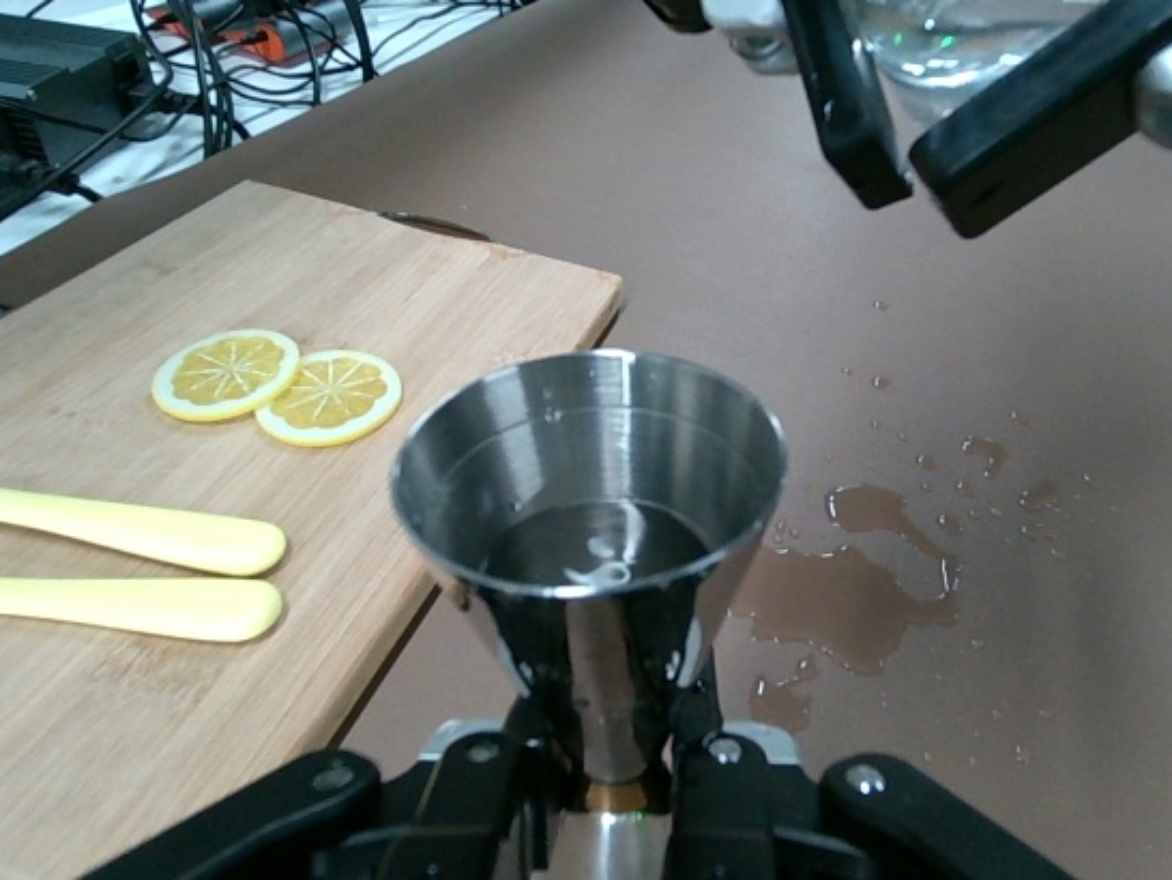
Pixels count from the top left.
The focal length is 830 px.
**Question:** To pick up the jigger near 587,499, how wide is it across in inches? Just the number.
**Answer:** 1.8

